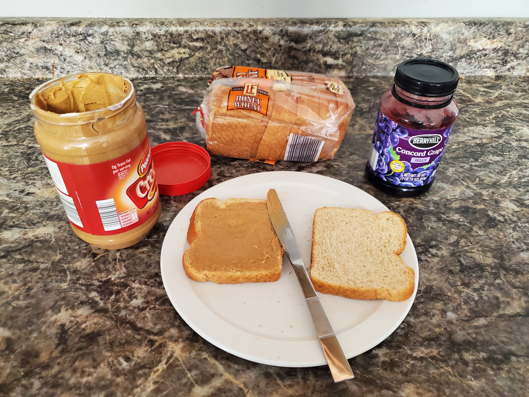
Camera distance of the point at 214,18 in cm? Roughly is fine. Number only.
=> 78
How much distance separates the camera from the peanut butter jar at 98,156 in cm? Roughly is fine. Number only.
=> 45
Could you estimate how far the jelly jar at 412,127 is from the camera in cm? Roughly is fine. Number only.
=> 54
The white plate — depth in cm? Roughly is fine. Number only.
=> 48
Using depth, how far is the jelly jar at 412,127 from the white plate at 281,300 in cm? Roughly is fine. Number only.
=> 24
